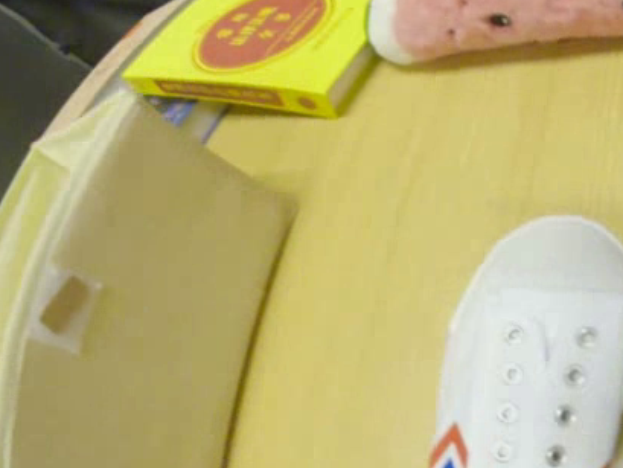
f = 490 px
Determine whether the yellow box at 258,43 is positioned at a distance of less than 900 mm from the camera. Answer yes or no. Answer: Yes.
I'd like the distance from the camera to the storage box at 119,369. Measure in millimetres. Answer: 253 mm.
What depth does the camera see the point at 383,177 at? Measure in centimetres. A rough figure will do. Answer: 34 cm.
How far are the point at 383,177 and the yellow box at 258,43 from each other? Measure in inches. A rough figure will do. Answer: 8 in.
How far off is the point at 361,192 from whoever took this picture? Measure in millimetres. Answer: 346 mm.
